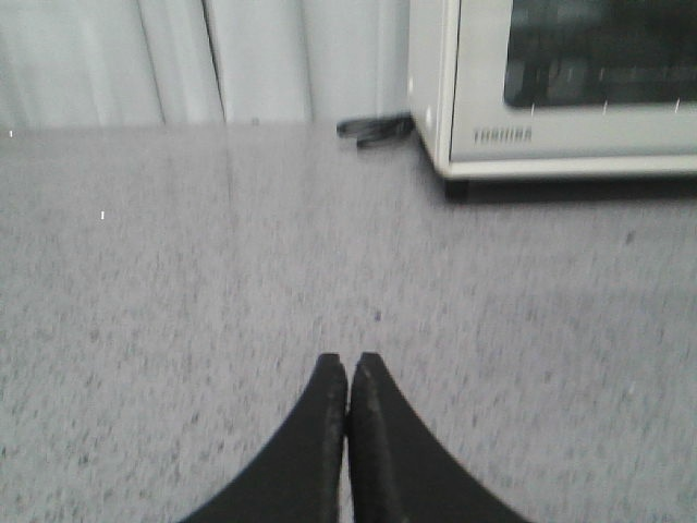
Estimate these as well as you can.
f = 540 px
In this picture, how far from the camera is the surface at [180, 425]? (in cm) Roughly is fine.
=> 21
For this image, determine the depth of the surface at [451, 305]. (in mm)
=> 282
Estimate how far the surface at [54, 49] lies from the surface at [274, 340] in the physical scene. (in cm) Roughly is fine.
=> 53
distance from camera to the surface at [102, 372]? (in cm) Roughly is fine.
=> 24
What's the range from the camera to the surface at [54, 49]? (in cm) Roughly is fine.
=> 61
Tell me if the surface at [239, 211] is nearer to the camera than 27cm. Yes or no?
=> no
